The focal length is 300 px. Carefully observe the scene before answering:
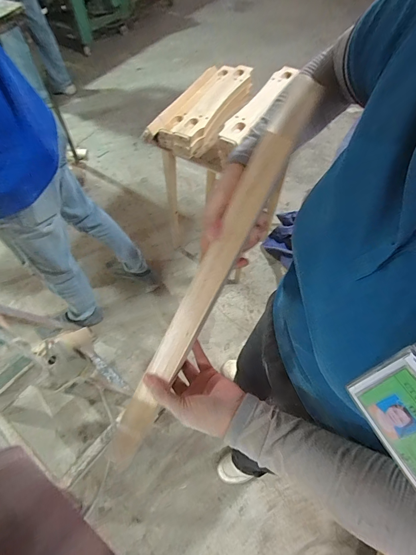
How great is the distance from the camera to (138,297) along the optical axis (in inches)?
57.87

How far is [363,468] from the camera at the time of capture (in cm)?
28.3

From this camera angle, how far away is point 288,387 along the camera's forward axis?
0.394 m

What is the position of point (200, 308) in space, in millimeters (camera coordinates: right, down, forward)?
(-8, 35, 341)

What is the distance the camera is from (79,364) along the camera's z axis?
25.55 inches

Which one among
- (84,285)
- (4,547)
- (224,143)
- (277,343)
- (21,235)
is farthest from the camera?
(84,285)

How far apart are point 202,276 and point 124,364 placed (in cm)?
106.3

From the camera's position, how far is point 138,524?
1.007 meters

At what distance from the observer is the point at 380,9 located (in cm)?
27.7

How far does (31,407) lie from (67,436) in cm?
18.1

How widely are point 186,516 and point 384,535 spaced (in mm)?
994

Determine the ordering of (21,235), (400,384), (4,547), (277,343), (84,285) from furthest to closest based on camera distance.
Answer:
(84,285) > (21,235) > (277,343) > (4,547) > (400,384)

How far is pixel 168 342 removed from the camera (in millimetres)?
346

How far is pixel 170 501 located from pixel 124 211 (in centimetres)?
142.6

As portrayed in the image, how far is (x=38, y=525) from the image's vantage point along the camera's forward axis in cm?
25.9

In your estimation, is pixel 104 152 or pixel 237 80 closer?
pixel 237 80

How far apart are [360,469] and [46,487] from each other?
0.975 ft

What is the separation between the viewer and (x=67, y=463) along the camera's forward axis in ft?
3.599

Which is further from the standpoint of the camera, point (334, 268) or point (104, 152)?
point (104, 152)

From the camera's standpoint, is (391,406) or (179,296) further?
(179,296)

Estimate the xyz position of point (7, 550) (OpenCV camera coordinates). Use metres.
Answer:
(-0.160, 0.218, 0.240)

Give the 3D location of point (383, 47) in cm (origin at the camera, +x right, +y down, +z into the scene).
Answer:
(15.5, -20.2, 26.4)

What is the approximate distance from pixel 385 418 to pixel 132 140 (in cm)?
236.7
